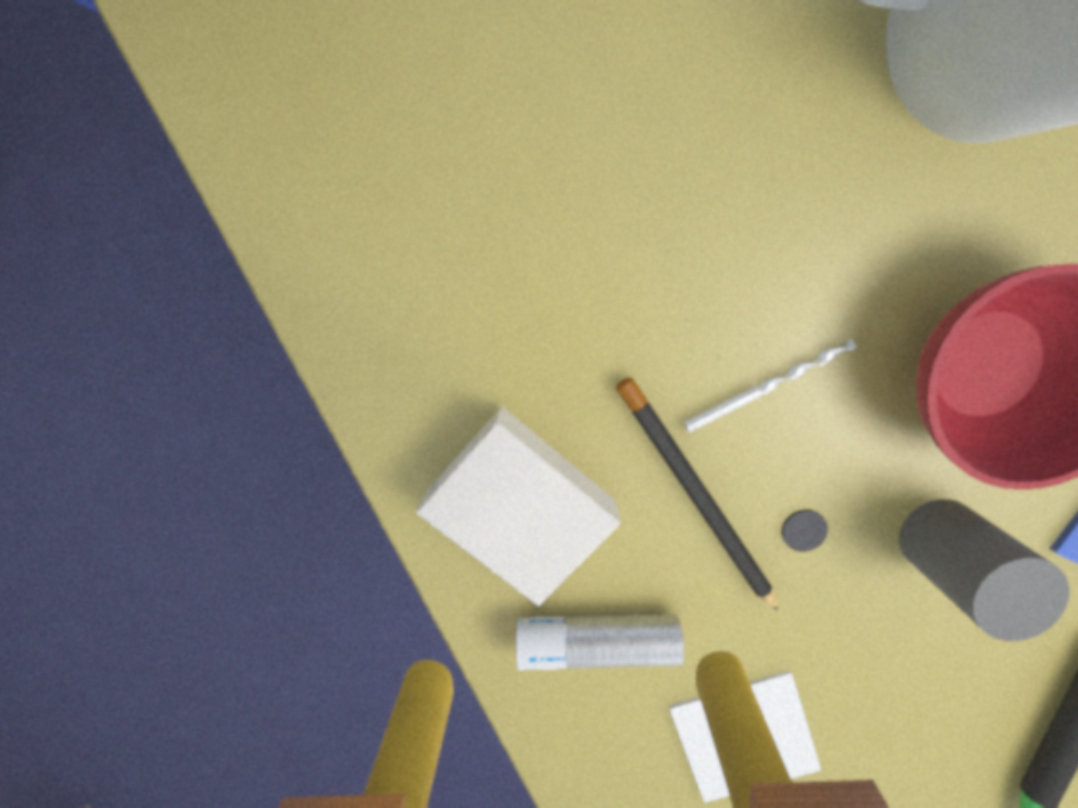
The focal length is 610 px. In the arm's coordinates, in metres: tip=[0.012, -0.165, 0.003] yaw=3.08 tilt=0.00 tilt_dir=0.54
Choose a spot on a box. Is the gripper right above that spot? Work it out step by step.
Box: pixel (519, 507)
Going straight down, the gripper lands at: (569, 509)
Offset right in the image ≈ -0.019 m
Offset up in the image ≈ 0.002 m
Image right, in the arm's axes = (cos(yaw), sin(yaw)) = (cos(3.08), sin(3.08)) = (-0.998, 0.062)
Image up, in the arm's axes = (-sin(yaw), cos(yaw)) = (-0.062, -0.998)
Move = offset right * image right + offset up * image up = -0.019 * (-0.998, 0.062) + 0.002 * (-0.062, -0.998) = (0.019, -0.003) m
Target = tip + move = (0.012, -0.165) + (0.019, -0.003) = (0.031, -0.168) m
Distance to move = sqrt(0.019^2 + (-0.003)^2) = 0.019 m
Lined up (within 0.02 m)? 0.019 < 0.02, so yes
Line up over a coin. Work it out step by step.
Coin: pixel (804, 531)
Going straight down, the gripper lands at: (569, 509)
Offset right in the image ≈ 0.100 m
Offset up in the image ≈ -0.023 m
Image right, in the arm's axes = (cos(yaw), sin(yaw)) = (cos(3.08), sin(3.08)) = (-0.998, 0.062)
Image up, in the arm's axes = (-sin(yaw), cos(yaw)) = (-0.062, -0.998)
Move = offset right * image right + offset up * image up = 0.100 * (-0.998, 0.062) + (-0.023) * (-0.062, -0.998) = (-0.098, 0.029) m
Target = tip + move = (0.012, -0.165) + (-0.098, 0.029) = (-0.086, -0.136) m
Distance to move = sqrt((-0.098)^2 + 0.029^2) = 0.102 m
Lined up to begin with (within 0.02 m)? 0.102 >= 0.02, so no
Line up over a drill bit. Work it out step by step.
Drill bit: pixel (763, 388)
Going straight down, the gripper lands at: (569, 509)
Offset right in the image ≈ 0.079 m
Offset up in the image ≈ 0.041 m
Image right, in the arm's axes = (cos(yaw), sin(yaw)) = (cos(3.08), sin(3.08)) = (-0.998, 0.062)
Image up, in the arm's axes = (-sin(yaw), cos(yaw)) = (-0.062, -0.998)
Move = offset right * image right + offset up * image up = 0.079 * (-0.998, 0.062) + 0.041 * (-0.062, -0.998) = (-0.081, -0.036) m
Target = tip + move = (0.012, -0.165) + (-0.081, -0.036) = (-0.069, -0.201) m
Distance to move = sqrt((-0.081)^2 + (-0.036)^2) = 0.089 m
Lined up to begin with (within 0.02 m)? 0.089 >= 0.02, so no
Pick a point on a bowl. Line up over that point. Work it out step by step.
Bowl: pixel (1041, 374)
Going straight down, the gripper lands at: (569, 509)
Offset right in the image ≈ 0.187 m
Offset up in the image ≈ 0.043 m
Image right, in the arm's axes = (cos(yaw), sin(yaw)) = (cos(3.08), sin(3.08)) = (-0.998, 0.062)
Image up, in the arm's axes = (-sin(yaw), cos(yaw)) = (-0.062, -0.998)
Move = offset right * image right + offset up * image up = 0.187 * (-0.998, 0.062) + 0.043 * (-0.062, -0.998) = (-0.189, -0.031) m
Target = tip + move = (0.012, -0.165) + (-0.189, -0.031) = (-0.177, -0.196) m
Distance to move = sqrt((-0.189)^2 + (-0.031)^2) = 0.192 m
Lined up to begin with (within 0.02 m)? 0.192 >= 0.02, so no
